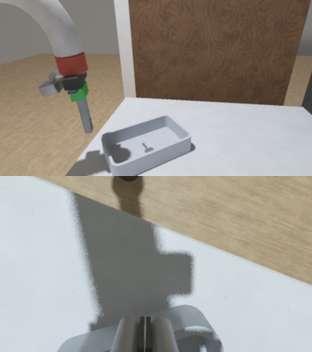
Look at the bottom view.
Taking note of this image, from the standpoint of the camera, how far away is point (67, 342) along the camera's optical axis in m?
0.215

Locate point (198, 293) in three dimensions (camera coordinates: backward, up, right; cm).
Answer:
(-22.2, -2.6, 3.7)

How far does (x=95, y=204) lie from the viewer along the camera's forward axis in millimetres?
205

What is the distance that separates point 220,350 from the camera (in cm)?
17.9

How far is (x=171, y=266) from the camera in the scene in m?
0.217

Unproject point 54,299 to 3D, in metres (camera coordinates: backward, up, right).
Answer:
(-0.216, -0.032, -0.093)

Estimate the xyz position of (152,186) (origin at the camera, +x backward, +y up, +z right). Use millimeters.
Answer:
(-906, 287, -15)

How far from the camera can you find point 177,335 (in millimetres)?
176

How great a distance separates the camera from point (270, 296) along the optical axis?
225 millimetres

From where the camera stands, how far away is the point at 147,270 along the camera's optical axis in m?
0.216

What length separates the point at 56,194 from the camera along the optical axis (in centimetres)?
20.2

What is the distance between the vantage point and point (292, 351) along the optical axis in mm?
235

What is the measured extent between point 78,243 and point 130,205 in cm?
73.1

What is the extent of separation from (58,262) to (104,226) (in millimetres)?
53
